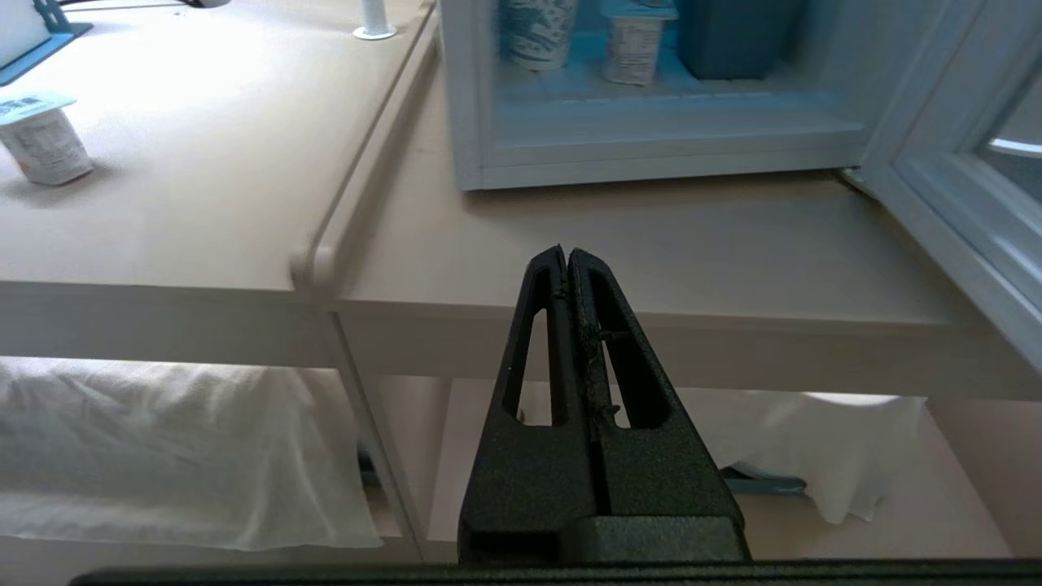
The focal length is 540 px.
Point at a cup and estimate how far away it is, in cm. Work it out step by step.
Position in the image: (540, 31)
Edges: (508, 35), (571, 35)
Size in pixels = 571 − 508 = 63 px
Actual size ≈ 5.7 cm
Distance from the camera = focal length × actual size ÷ size in pixels = 540 × 5.7 ÷ 63 = 48.9 cm
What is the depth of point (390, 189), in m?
0.456
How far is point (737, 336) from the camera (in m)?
0.379
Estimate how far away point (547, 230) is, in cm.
42.2
